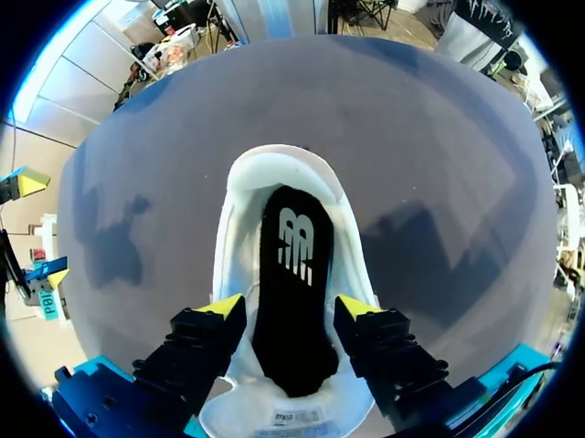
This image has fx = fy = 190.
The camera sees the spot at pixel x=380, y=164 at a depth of 0.183 metres.
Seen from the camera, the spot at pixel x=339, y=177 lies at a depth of 0.187 metres.
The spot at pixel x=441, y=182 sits 0.172 metres from the camera.
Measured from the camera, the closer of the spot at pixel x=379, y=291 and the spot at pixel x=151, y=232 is the spot at pixel x=379, y=291.
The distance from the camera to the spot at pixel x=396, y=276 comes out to 0.176 metres.
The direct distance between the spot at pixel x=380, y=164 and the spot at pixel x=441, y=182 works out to 0.084 metres.
